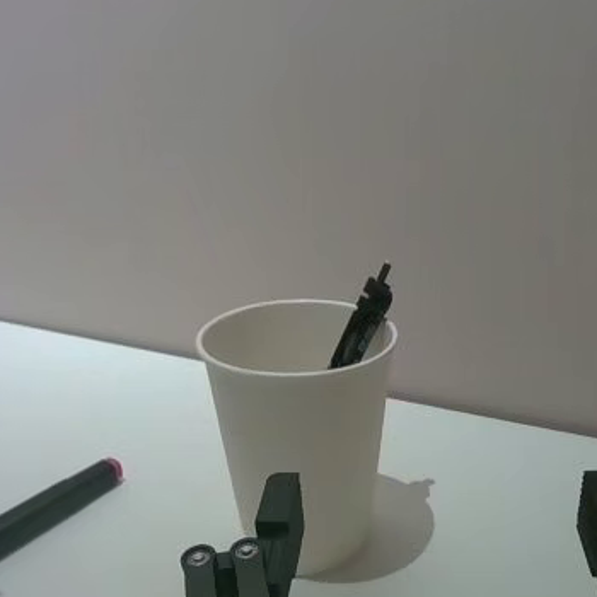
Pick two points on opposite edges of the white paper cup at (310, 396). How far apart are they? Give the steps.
Physical span ≈ 12.8 cm
Edges: (287, 300), (350, 553)
Span in the image = √((350 - 287)² + (553 - 300)²) = 261 px
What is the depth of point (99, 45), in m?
0.466
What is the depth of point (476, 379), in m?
0.463
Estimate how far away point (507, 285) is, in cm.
42.9
